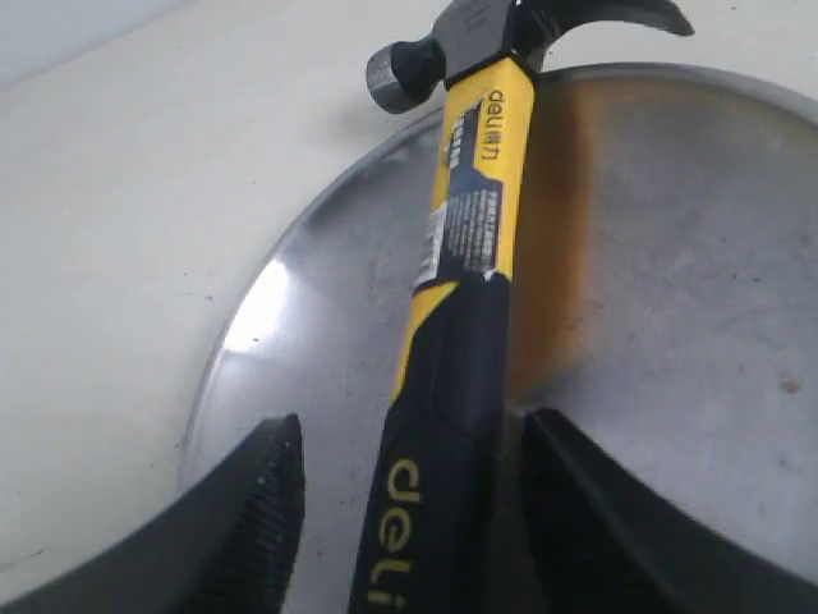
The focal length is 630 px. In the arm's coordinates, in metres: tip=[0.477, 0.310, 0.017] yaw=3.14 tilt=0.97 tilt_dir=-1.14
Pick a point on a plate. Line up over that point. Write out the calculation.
Plate: pixel (665, 256)
Going straight down, the gripper lands at: (415, 459)
Gap right in the picture ≈ 0.047 m
Gap up in the picture ≈ 0.052 m
Picture right, in the arm's axes = (cos(yaw), sin(yaw)) = (cos(3.14), sin(3.14)) = (-1.000, 0.002)
Picture up, in the arm's axes = (-sin(yaw), cos(yaw)) = (-0.002, -1.000)
Move = gap right × picture right + gap up × picture up = 0.047 × (-1.000, 0.002) + 0.052 × (-0.002, -1.000) = (-0.047, -0.052) m
Goal = tip + move = (0.477, 0.310) + (-0.047, -0.052) = (0.430, 0.258) m
Length of the move = √((-0.047)² + (-0.052)²) = 0.070 m
Lined up before moving (within 0.02 m)? 0.070 ≥ 0.02, so no
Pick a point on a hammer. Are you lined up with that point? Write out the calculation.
Hammer: pixel (479, 168)
Going straight down, the gripper lands at: (415, 459)
Gap right in the picture ≈ 0.014 m
Gap up in the picture ≈ 0.068 m
Picture right, in the arm's axes = (cos(yaw), sin(yaw)) = (cos(3.14), sin(3.14)) = (-1.000, 0.002)
Picture up, in the arm's axes = (-sin(yaw), cos(yaw)) = (-0.002, -1.000)
Move = gap right × picture right + gap up × picture up = 0.014 × (-1.000, 0.002) + 0.068 × (-0.002, -1.000) = (-0.014, -0.068) m
Goal = tip + move = (0.477, 0.310) + (-0.014, -0.068) = (0.463, 0.242) m
Length of the move = √((-0.014)² + (-0.068)²) = 0.069 m
Lined up (within 0.02 m)? 0.069 ≥ 0.02, so no
